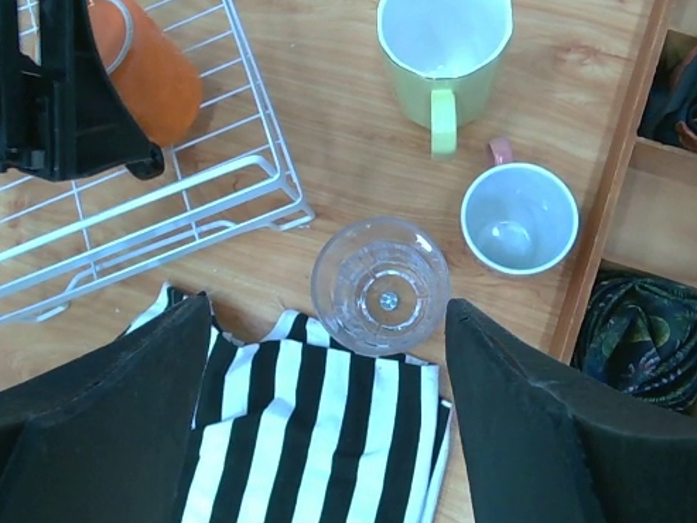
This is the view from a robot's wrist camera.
To grab the wooden tray located at [693, 245], do I steer left or right? Answer: right
From the tips of the fingers, how far forward along the approach axis is the wooden tray located at [693, 245] (mm)? Answer: approx. 167mm
